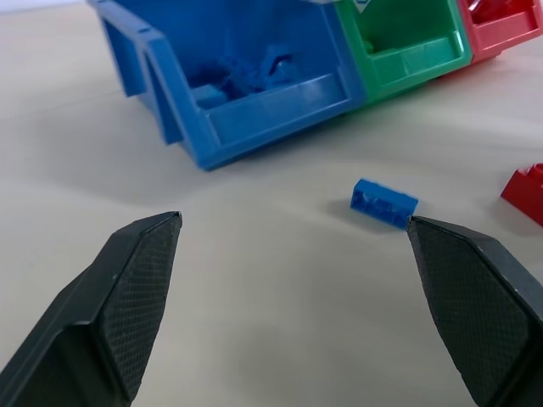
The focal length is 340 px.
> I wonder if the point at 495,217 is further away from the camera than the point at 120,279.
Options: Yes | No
Yes
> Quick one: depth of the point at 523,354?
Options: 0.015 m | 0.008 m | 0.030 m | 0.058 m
0.058 m
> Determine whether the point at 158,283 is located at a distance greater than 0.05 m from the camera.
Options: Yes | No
Yes
